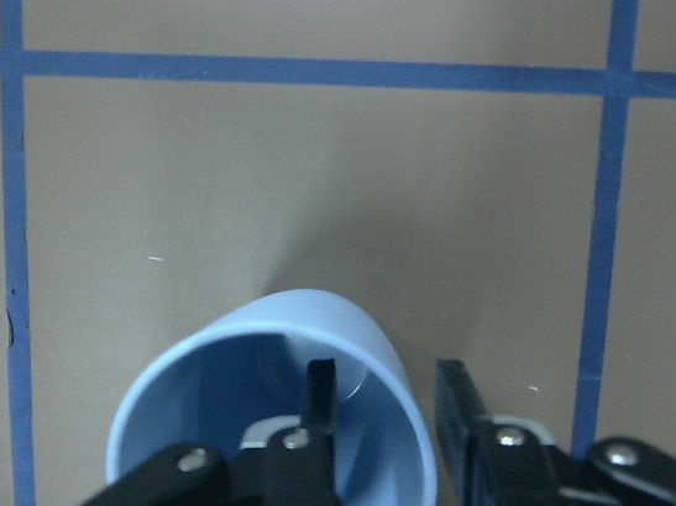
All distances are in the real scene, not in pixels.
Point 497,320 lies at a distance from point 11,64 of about 22.2 cm.
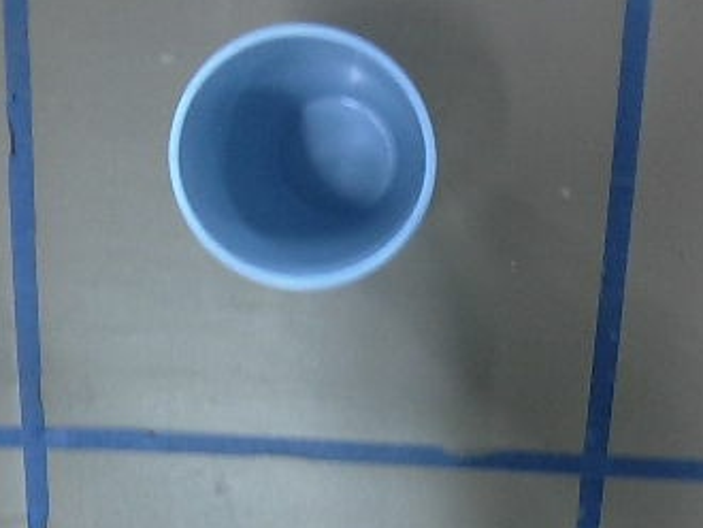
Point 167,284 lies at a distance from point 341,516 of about 12.3 cm.
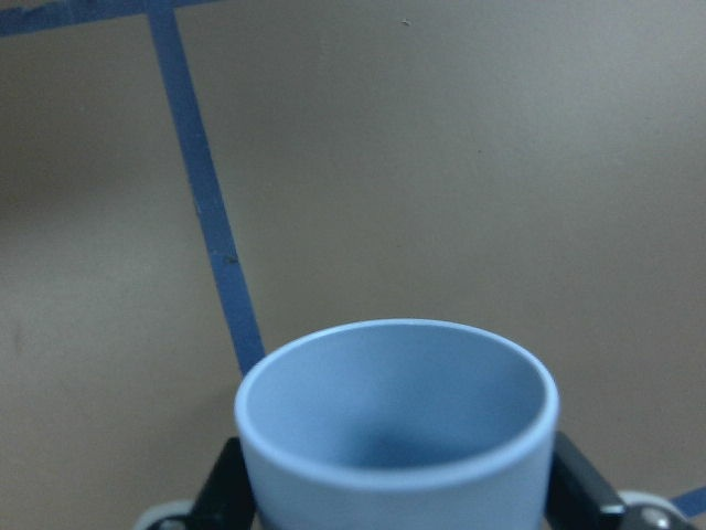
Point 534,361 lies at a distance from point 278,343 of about 9.5 cm.
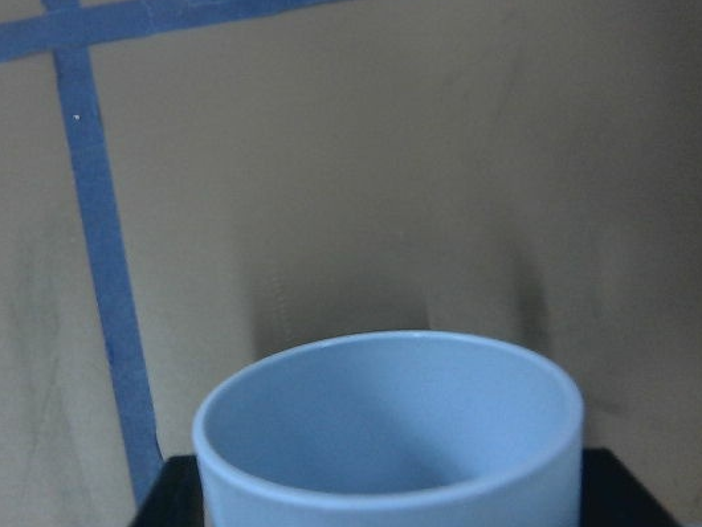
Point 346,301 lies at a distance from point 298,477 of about 4.8 cm.
